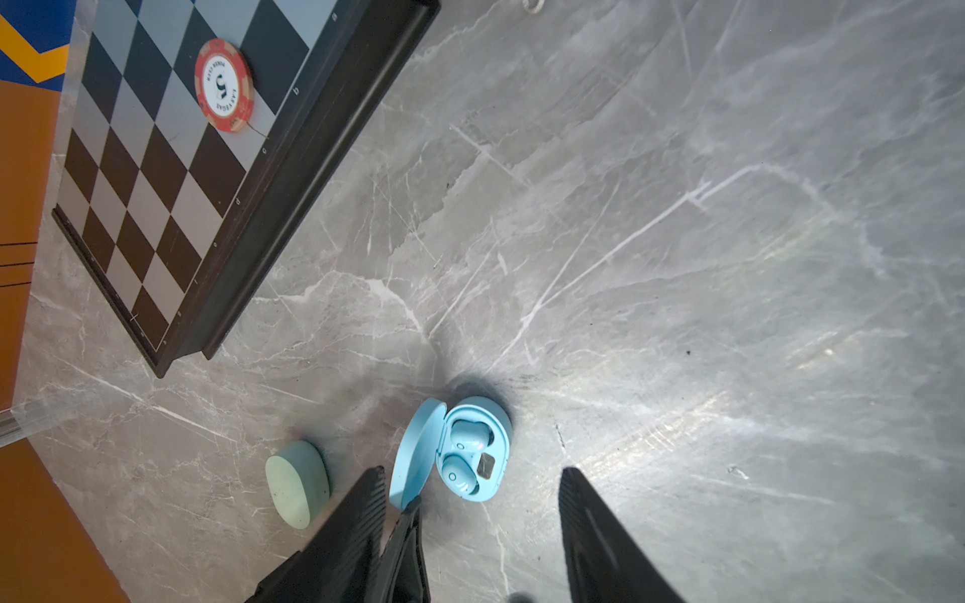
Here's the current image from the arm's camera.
**By how much, and which way, is the light blue charging case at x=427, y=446 off to the side of the gripper? Answer in centimetres. Number only. Use signs: + is right.**
-2.1

**Let me know the depth of the light blue charging case. Answer in centimetres. Number only.**
17.6

